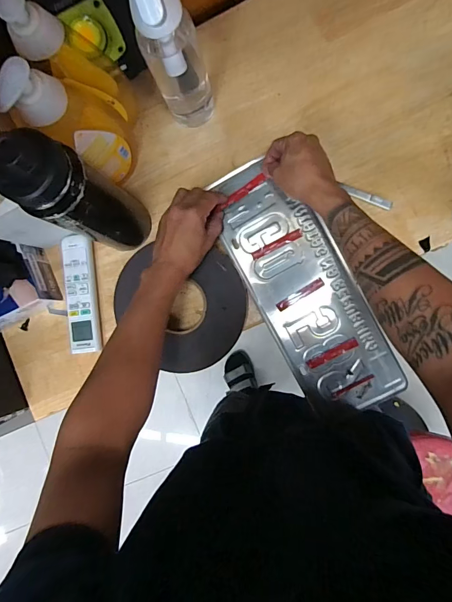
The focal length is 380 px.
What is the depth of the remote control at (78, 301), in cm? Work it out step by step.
Edge pixels: (75, 234), (86, 353)
True size parallel to the image plane ≈ 18.2 cm
Size in pixels = √((86 − 75)² + (353 − 234)²) = 120 px
Depth = focal length × true size ÷ size in pixels = 380 × 18.2 ÷ 120 = 57.6 cm
